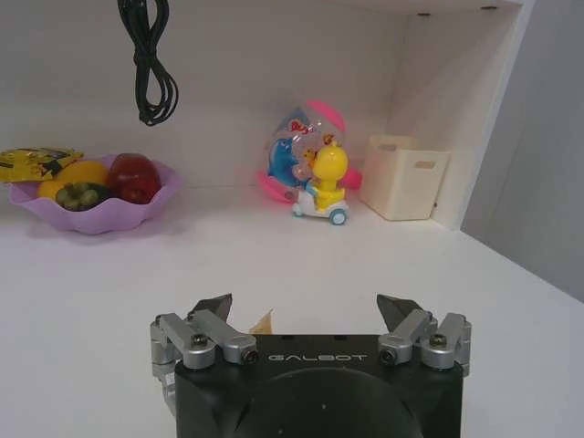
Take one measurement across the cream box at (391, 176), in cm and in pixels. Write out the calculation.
Actual size ≈ 13.4 cm
Endpoints: (364, 168), (438, 192)
Apparent size = √((438 − 364)² + (192 − 168)²) = 78 px
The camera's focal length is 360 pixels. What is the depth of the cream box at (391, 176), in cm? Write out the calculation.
Distance from the camera = focal length × actual size ÷ apparent size = 360 × 13.4 ÷ 78 = 61.8 cm
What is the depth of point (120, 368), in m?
0.28
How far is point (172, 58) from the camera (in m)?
0.56
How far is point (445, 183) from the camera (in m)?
0.59
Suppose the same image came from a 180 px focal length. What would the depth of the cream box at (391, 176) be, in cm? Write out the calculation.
Distance from the camera = focal length × actual size ÷ apparent size = 180 × 13.4 ÷ 78 = 30.9 cm
